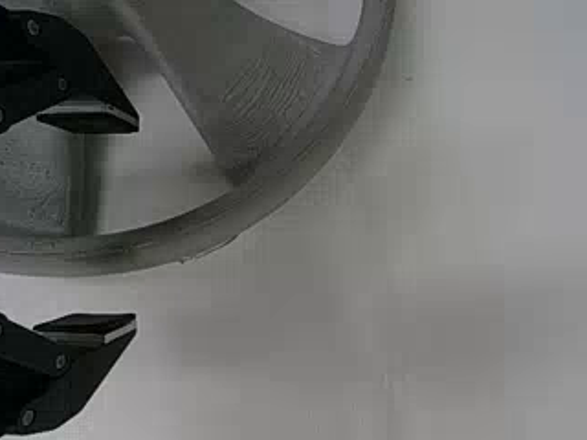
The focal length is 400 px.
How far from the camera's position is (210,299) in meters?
0.201

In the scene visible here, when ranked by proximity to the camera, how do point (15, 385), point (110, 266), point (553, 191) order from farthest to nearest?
1. point (553, 191)
2. point (110, 266)
3. point (15, 385)

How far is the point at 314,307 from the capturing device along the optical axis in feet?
0.665

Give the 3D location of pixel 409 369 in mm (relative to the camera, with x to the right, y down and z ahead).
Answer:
(60, 77, 200)

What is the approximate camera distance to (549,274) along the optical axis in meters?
0.211

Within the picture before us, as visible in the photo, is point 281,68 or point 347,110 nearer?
point 347,110

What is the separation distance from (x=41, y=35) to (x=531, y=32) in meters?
0.254

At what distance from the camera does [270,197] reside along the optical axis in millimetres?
170

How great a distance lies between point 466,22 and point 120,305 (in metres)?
0.251

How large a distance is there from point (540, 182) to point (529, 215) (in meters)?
0.021

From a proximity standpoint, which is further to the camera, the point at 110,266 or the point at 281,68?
the point at 281,68

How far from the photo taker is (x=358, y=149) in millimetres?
218

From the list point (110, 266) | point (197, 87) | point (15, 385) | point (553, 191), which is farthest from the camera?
point (553, 191)

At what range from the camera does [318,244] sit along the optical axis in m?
0.208

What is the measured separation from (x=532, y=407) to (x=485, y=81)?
182 millimetres

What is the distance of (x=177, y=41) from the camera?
0.621 feet

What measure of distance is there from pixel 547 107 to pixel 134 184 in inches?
9.28

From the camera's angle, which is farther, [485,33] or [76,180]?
[485,33]

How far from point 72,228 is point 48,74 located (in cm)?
9.9

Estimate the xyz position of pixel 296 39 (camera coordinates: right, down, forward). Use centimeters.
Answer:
(0.2, -9.2, 20.1)

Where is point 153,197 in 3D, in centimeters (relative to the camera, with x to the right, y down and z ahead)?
(-7.1, -1.2, 20.3)

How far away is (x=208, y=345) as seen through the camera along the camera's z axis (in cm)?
19.7

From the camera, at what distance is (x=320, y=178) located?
214 millimetres
